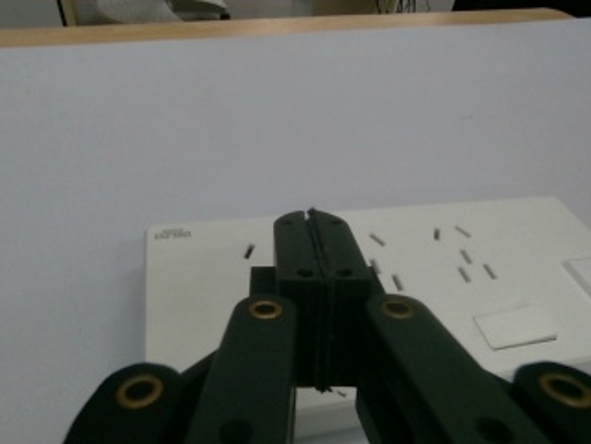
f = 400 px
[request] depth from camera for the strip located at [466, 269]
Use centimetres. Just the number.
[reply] 17.9
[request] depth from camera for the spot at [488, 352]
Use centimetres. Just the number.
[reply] 15.2
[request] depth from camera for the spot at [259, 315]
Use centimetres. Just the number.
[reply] 7.1
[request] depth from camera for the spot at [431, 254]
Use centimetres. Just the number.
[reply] 18.2
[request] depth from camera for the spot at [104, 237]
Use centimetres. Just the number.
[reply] 19.1
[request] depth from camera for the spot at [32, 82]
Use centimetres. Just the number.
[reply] 27.7
